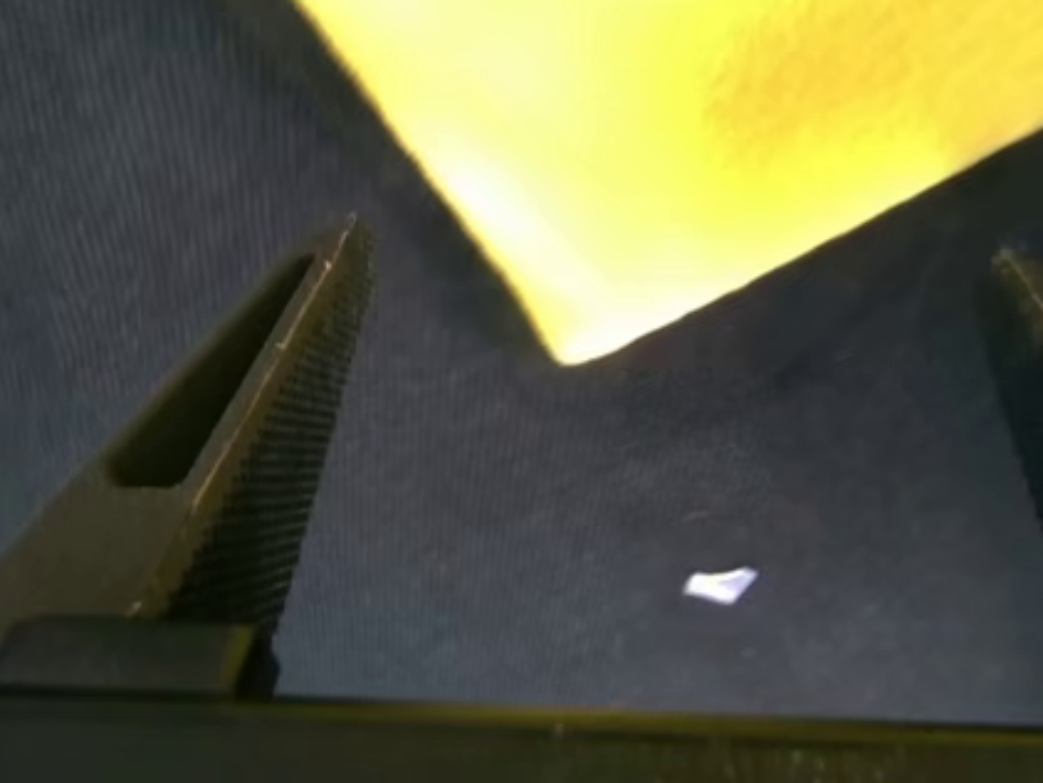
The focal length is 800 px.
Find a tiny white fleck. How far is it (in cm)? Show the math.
Pixel: (720, 586)
Endpoints: (683, 592), (751, 584)
Apparent span = √((751 - 683)² + (592 - 584)²) = 68 px
True span ≈ 1.7 cm
Depth = focal length · true span / apparent span = 800 · 1.7 / 68 = 20.0 cm
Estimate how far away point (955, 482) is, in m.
0.172
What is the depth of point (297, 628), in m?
0.208
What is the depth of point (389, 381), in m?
0.165
